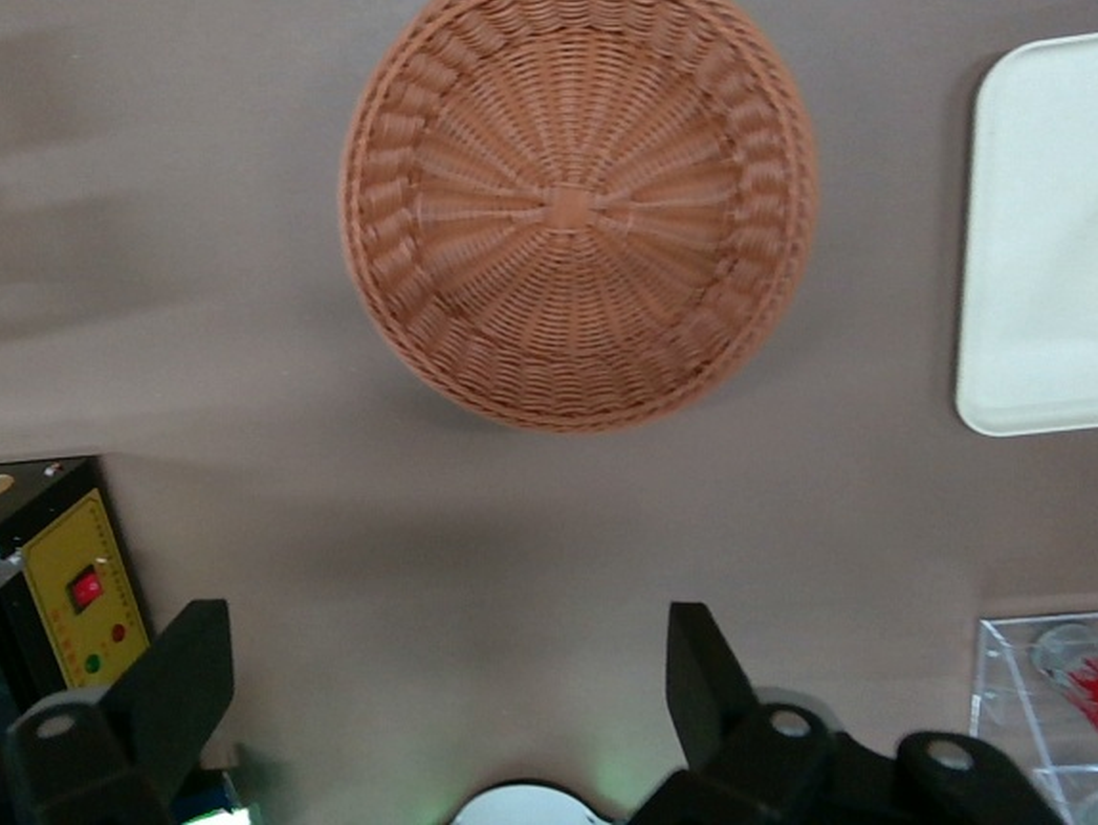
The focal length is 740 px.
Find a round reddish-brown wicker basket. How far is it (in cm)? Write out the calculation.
Position in the image: (578, 178)
Edges: (341, 190), (815, 190)
Apparent size = 815 - 341 = 474 px
True size ≈ 28.8 cm
Distance from the camera = focal length * true size / apparent size = 740 * 28.8 / 474 = 45.0 cm
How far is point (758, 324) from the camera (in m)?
0.474
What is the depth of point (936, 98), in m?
0.476
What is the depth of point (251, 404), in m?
0.574
